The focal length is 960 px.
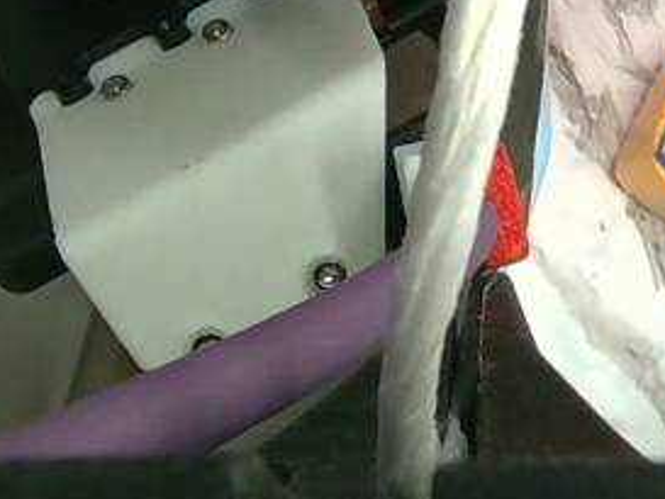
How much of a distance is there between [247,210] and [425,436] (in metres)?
0.066

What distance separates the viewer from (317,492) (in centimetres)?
7.3

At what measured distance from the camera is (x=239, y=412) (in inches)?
5.20

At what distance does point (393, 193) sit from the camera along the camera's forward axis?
151mm

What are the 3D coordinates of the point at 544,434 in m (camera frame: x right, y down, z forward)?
(0.019, 0.017, 0.085)

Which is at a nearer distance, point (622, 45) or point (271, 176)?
point (271, 176)

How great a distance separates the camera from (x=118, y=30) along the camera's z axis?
183mm

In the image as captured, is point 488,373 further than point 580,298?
No

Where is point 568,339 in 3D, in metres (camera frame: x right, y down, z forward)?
(0.120, 0.046, 0.480)

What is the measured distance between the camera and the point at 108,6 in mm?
187

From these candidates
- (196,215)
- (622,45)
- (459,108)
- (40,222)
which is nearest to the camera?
(459,108)

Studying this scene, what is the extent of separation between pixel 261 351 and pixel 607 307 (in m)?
0.393

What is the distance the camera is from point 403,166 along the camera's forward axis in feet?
0.508

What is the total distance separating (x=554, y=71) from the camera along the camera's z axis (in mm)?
517

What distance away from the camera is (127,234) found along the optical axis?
0.469ft

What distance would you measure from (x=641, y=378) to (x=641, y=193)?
0.100 m

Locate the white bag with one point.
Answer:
[473,69]

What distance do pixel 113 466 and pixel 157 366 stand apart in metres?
0.111
